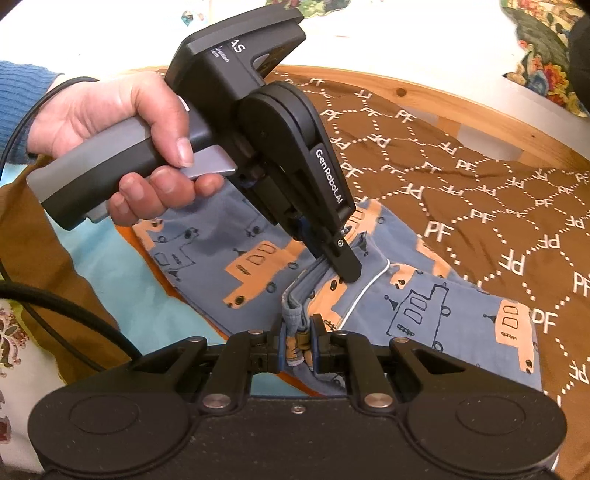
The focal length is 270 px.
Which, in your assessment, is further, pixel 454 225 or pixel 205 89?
pixel 454 225

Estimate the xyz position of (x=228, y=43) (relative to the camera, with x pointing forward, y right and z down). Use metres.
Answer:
(0.109, -0.037, -0.110)

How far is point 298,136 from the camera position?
0.391ft

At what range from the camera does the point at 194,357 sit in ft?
0.24

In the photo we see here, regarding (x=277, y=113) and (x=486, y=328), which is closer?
(x=277, y=113)

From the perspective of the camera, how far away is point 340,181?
5.73 inches

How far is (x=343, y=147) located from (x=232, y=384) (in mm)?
421

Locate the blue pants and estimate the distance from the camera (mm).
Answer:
[258,259], 236 mm

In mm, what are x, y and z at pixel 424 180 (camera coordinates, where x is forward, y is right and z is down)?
(365, 184, -108)

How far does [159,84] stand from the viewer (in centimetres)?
11.3

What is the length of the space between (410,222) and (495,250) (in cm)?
10.8

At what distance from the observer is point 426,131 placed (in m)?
0.44

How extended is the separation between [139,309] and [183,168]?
0.361 feet

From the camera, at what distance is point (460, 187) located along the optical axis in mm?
352

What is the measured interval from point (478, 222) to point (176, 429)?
13.38 inches

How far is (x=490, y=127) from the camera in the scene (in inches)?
15.42

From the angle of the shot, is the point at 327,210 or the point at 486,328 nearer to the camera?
the point at 327,210

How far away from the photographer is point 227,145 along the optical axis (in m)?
0.15
